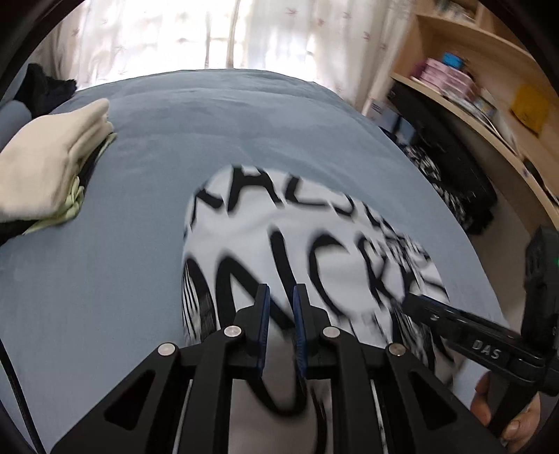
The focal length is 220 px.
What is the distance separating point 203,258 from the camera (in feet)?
0.523

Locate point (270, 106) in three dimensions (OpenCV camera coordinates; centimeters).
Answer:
(-2.4, -37.5, 53.6)

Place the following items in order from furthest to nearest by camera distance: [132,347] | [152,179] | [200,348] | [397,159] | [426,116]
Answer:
[426,116] > [397,159] > [152,179] > [132,347] > [200,348]

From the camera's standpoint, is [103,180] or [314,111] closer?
[103,180]

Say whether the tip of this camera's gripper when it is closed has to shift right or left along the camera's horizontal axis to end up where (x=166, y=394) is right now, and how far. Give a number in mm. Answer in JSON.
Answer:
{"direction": "left", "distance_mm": 35}

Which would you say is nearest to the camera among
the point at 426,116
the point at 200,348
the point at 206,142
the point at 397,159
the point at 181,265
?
the point at 200,348

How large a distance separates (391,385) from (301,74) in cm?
134.4

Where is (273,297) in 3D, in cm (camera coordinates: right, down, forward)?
(-0.4, 4.4, 15.3)

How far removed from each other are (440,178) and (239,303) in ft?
3.086

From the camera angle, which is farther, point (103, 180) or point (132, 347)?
point (103, 180)

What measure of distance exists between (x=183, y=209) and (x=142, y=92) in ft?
2.181

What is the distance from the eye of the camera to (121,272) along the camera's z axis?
7.25 inches

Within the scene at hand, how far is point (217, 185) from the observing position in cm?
21.0

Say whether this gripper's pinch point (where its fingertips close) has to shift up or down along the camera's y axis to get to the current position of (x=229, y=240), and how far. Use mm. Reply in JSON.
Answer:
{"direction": "up", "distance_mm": 32}

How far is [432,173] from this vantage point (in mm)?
702

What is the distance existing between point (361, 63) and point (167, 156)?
3.710 feet

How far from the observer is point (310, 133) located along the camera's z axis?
476mm

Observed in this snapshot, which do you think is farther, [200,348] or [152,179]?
[152,179]

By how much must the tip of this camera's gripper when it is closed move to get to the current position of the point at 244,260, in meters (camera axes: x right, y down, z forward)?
(-0.026, -0.017, 0.034)

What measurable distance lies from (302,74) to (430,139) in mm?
785

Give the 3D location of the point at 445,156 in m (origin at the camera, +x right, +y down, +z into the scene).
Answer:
(0.675, -0.326, 0.630)

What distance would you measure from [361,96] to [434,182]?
684mm

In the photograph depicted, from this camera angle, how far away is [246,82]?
685 millimetres

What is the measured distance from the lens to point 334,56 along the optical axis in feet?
2.719

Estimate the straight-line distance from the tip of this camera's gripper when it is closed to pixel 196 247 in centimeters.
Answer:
7.9

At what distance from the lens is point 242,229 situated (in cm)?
18.0

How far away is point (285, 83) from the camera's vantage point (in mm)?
753
